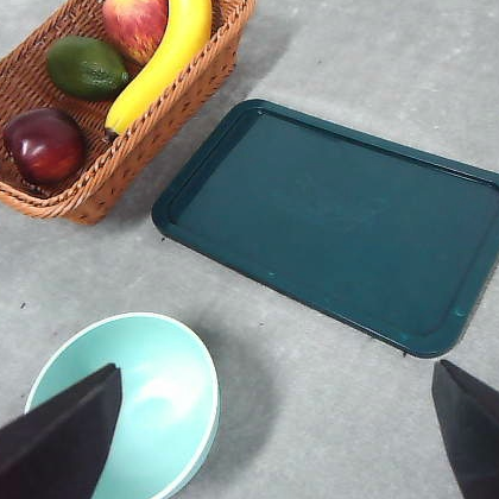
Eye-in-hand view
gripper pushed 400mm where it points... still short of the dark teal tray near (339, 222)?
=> No
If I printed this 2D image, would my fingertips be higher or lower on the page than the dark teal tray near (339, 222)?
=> Lower
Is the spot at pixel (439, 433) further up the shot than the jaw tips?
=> No
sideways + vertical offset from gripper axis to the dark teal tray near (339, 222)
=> Right: 49mm; down: 60mm
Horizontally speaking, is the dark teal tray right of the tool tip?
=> Yes
